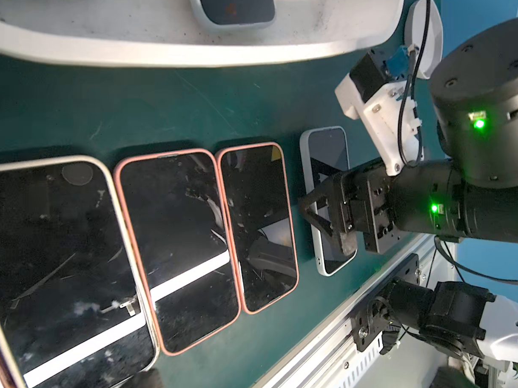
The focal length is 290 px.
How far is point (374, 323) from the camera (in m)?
0.44
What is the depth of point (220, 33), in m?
0.23
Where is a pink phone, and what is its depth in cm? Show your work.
Pixel: (251, 164)
Endpoints: (247, 144), (272, 303)
Span in the image = √((272 - 247)² + (303 - 144)²) = 161 px
Physical span ≈ 15.4 cm
Depth = focal length × physical span / span in the image = 290 × 15.4 / 161 = 27.7 cm
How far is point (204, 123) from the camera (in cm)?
23.6
